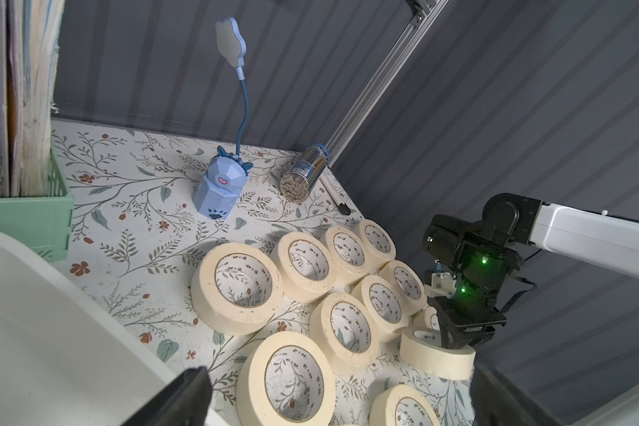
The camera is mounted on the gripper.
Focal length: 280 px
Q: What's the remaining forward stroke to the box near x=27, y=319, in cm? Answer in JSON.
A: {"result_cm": 10.7}
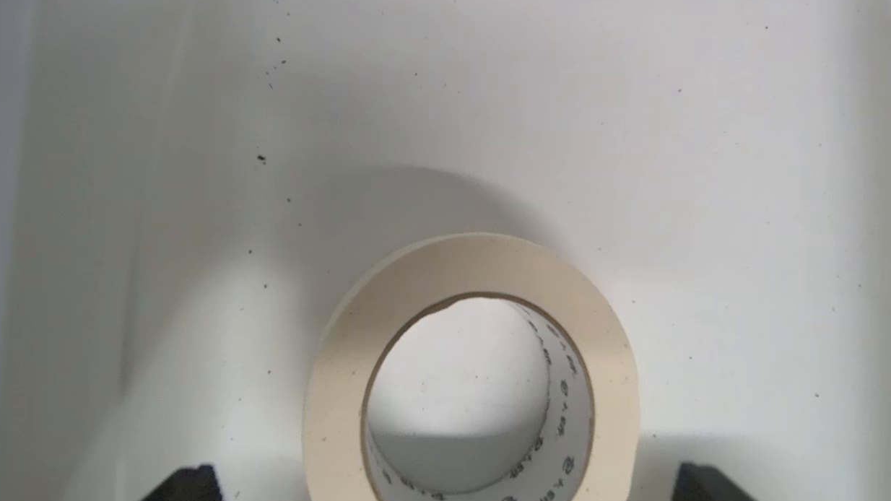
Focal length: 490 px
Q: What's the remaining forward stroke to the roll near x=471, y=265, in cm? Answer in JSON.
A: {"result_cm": 7.9}
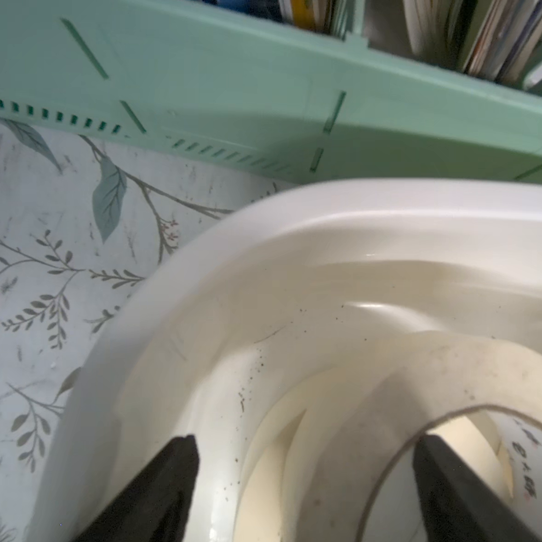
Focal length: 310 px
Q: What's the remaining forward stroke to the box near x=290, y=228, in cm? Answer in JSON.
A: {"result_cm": 1.0}
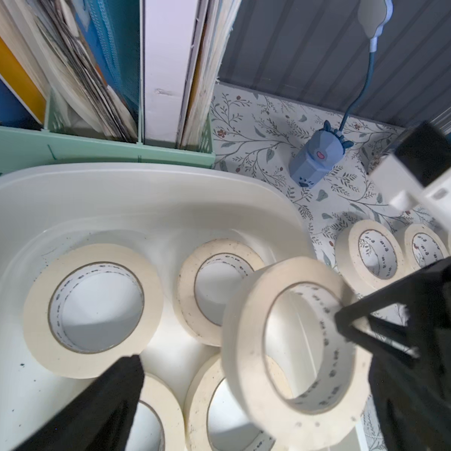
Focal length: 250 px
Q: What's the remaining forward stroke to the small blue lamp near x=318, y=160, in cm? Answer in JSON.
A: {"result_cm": 34.1}
